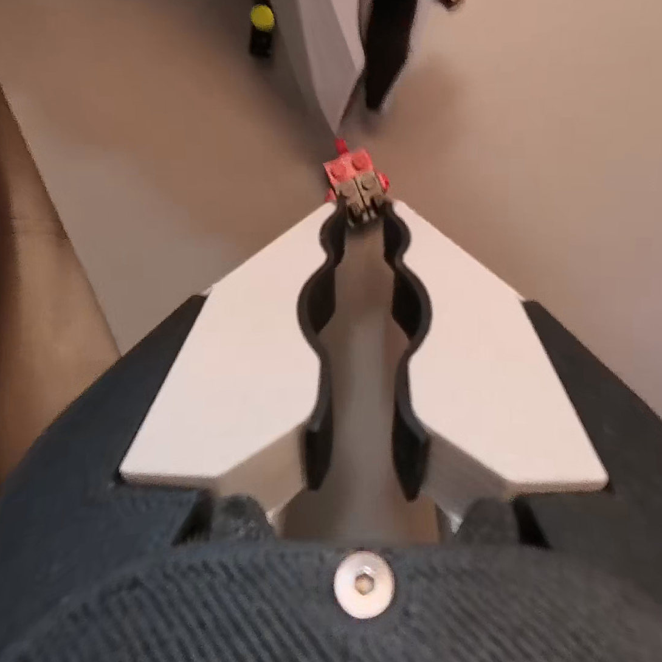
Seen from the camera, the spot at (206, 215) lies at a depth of 17.2 cm.
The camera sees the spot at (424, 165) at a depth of 17.0 cm.
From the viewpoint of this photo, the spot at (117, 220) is 17.2 cm away.
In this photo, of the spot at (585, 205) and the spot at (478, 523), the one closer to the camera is the spot at (478, 523).
